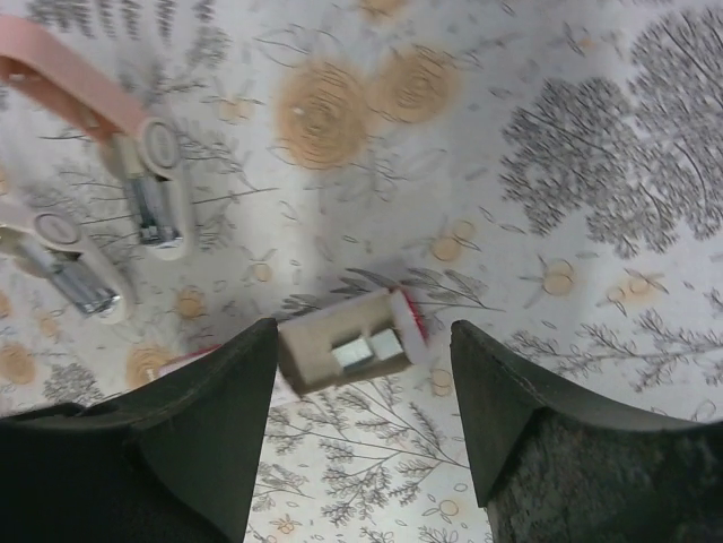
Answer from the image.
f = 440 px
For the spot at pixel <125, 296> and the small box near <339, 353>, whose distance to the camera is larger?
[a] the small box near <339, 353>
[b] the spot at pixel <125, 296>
b
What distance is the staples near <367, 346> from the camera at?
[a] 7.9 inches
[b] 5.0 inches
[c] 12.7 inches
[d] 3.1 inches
a
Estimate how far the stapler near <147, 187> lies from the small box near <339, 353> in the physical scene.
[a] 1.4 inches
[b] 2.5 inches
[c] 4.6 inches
c
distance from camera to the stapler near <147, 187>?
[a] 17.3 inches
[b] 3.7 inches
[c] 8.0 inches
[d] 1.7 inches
c
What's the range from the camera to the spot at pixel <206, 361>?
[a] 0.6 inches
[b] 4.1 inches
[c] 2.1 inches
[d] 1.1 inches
b
